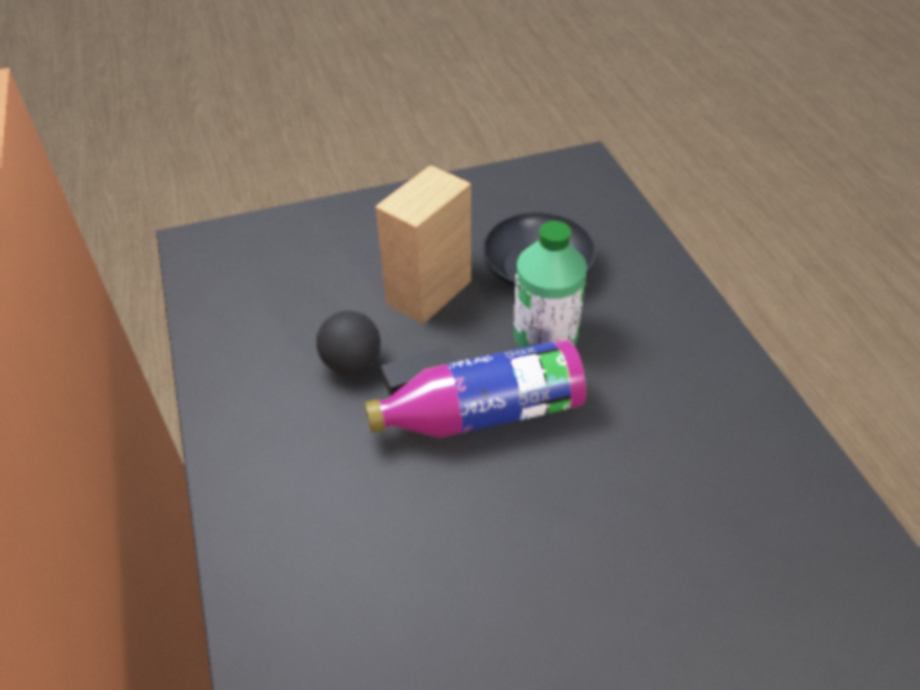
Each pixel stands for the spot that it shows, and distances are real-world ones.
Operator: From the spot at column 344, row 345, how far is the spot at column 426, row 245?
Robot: around 134 millimeters
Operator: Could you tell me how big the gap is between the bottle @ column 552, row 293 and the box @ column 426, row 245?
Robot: around 81 millimeters
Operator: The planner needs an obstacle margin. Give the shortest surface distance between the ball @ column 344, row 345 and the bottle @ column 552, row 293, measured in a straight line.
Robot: around 145 millimeters
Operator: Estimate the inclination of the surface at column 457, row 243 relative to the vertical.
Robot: around 0 degrees
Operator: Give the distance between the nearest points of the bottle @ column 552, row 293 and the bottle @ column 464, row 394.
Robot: around 19 millimeters
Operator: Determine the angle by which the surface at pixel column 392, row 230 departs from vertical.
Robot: around 0 degrees
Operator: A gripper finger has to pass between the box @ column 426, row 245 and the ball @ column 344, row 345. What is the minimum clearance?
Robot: around 57 millimeters
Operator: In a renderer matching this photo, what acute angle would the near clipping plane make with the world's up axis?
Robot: around 47 degrees
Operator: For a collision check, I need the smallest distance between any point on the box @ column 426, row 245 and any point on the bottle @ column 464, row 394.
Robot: around 104 millimeters
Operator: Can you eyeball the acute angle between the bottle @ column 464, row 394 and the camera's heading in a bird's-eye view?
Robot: around 75 degrees
